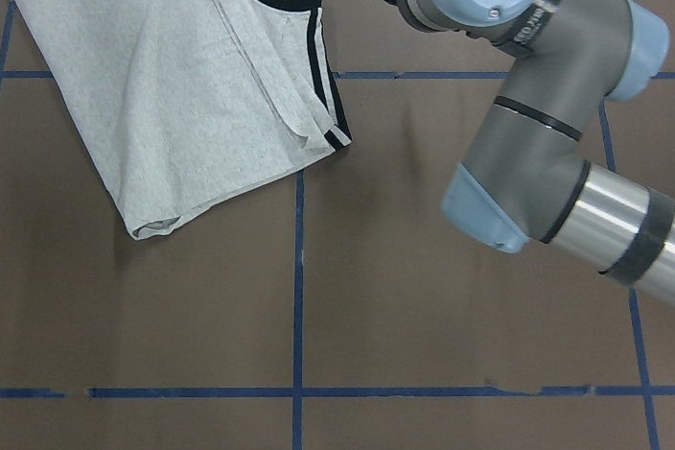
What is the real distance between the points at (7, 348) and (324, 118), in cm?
45.9
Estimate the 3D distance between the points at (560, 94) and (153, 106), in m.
0.527
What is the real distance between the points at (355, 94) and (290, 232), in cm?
20.5
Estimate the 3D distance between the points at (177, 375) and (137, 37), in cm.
43.7
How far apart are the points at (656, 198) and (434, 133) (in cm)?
37.6
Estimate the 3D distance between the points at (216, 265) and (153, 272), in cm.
7.5
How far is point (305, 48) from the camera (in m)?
0.901
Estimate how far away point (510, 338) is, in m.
0.785
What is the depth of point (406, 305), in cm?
79.3
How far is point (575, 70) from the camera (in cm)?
51.1
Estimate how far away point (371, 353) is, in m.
0.772
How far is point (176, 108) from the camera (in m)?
0.870
